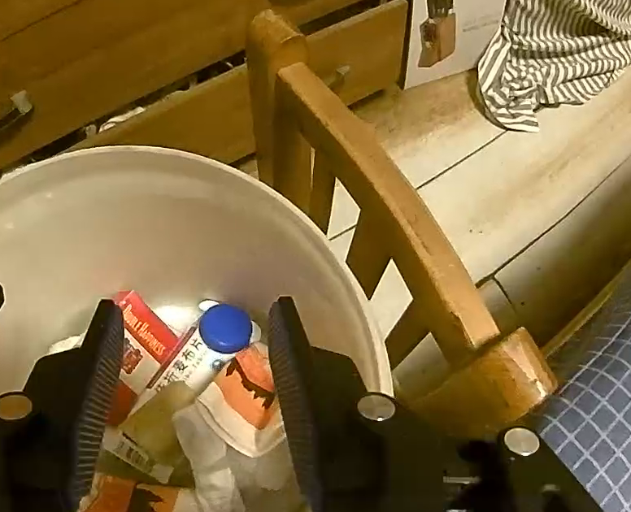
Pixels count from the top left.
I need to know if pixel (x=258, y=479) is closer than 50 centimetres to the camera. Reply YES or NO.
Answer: YES
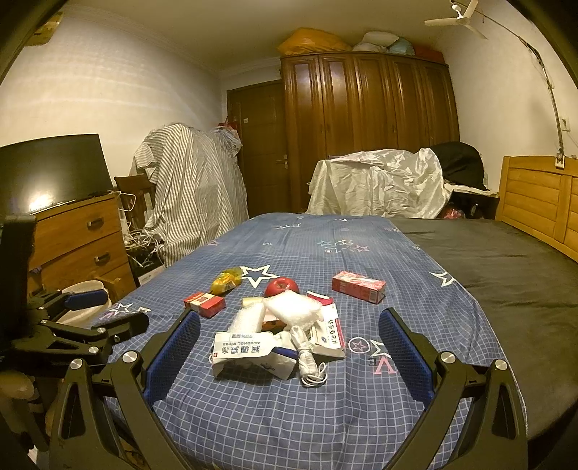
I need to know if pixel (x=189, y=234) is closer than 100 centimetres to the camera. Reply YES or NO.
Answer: NO
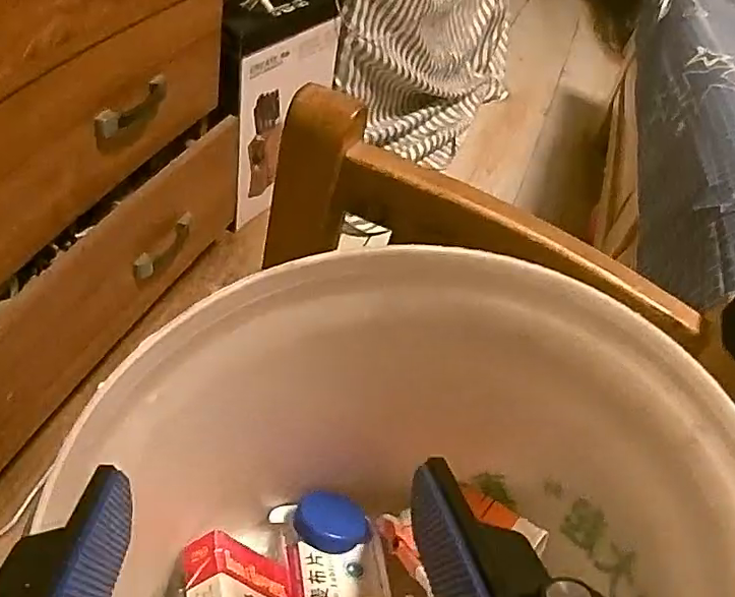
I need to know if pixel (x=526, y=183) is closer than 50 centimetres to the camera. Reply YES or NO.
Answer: NO
